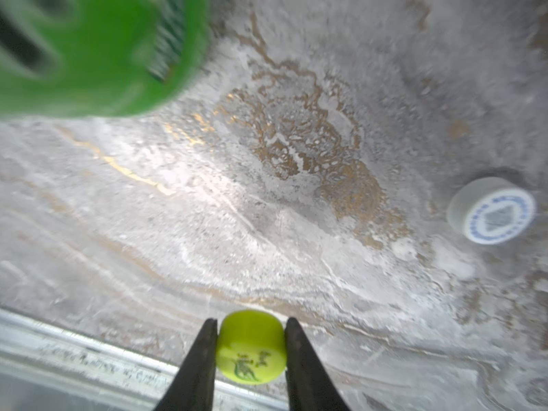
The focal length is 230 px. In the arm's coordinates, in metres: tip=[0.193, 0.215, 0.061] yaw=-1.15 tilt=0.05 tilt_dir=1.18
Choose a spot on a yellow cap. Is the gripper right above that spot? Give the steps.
Yellow cap: at (251, 347)
Going straight down, the gripper lands at: (254, 332)
Offset right in the picture ≈ -0.001 m
Offset up in the picture ≈ 0.008 m (measured parallel to the ground, though from here the point appears below the landing spot)
Picture right, in the arm's axes = (cos(yaw), sin(yaw)) = (cos(-1.15), sin(-1.15)) = (0.408, -0.913)
Picture up, in the arm's axes = (-sin(yaw), cos(yaw)) = (0.913, 0.408)
Move = offset right × picture right + offset up × picture up = -0.001 × (0.408, -0.913) + 0.008 × (0.913, 0.408) = (0.007, 0.004) m
Goal = tip + move = (0.193, 0.215) + (0.007, 0.004) = (0.200, 0.219) m
Distance to move = √(0.007² + 0.004²) = 0.008 m
Lined up (within 0.02 m)? 0.008 < 0.02, so yes
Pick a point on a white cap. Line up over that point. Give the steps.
White cap: at (493, 210)
Going straight down, the gripper lands at: (254, 332)
Offset right in the picture ≈ 0.112 m
Offset up in the picture ≈ 0.037 m
Picture right, in the arm's axes = (cos(yaw), sin(yaw)) = (cos(-1.15), sin(-1.15)) = (0.408, -0.913)
Picture up, in the arm's axes = (-sin(yaw), cos(yaw)) = (0.913, 0.408)
Move = offset right × picture right + offset up × picture up = 0.112 × (0.408, -0.913) + 0.037 × (0.913, 0.408) = (0.079, -0.087) m
Goal = tip + move = (0.193, 0.215) + (0.079, -0.087) = (0.272, 0.128) m
Distance to move = √(0.079² + (-0.087)²) = 0.118 m
Lined up already (within 0.02 m)? 0.118 ≥ 0.02, so no
